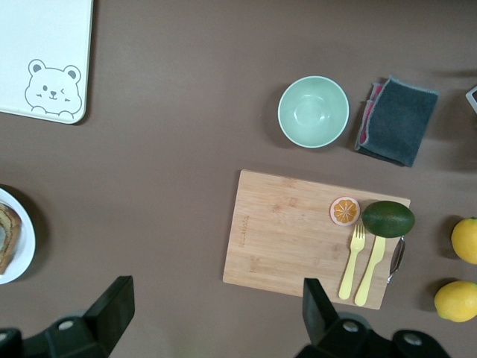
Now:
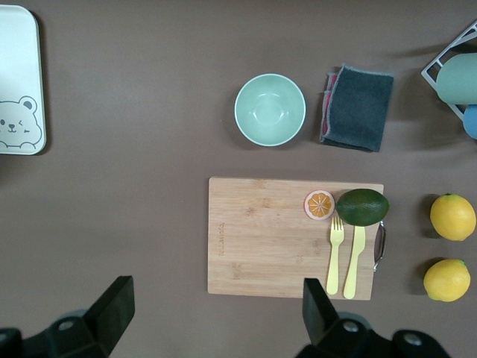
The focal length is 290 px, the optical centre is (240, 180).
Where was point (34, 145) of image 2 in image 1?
[73, 114]
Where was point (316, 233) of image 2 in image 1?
[337, 238]
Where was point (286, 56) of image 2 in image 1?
[334, 60]
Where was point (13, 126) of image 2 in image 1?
[54, 93]
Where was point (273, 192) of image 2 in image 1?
[301, 193]
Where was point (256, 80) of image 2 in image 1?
[303, 80]
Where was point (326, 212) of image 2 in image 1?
[350, 219]
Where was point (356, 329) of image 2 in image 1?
on the gripper
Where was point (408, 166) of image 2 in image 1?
[437, 185]
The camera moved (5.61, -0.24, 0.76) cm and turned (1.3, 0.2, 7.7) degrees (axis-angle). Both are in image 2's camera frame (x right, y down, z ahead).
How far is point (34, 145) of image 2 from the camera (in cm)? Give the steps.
In image 1: (73, 114)
Lens distortion: small
Without the rotation = (73, 114) rotated by (-1.3, -0.2, -7.7) degrees = (65, 144)
Parallax in x = 65 − 34 = 31 px
Pixels from centre = 65 − 240 = -175 px
Depth = (focal length × move right − pixels from centre × move ahead) ÷ parallax = (290 × 5.61 − (-175) × 0.76) ÷ 31 = (1626.9 − (-133)) ÷ 31 = 1759.9 ÷ 31 = 56.8 cm
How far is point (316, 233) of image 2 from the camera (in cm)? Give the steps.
In image 1: (337, 238)
Lens distortion: small
Without the rotation = (337, 238) rotated by (-1.3, -0.2, -7.7) degrees = (344, 231)
Parallax in x = 344 − 316 = 28 px
Pixels from centre = 344 − 240 = 104 px
Depth = (focal length × move right − pixels from centre × move ahead) ÷ parallax = (290 × 5.61 − 104 × 0.76) ÷ 28 = (1626.9 − 79.04) ÷ 28 = 1547.86 ÷ 28 = 55.3 cm
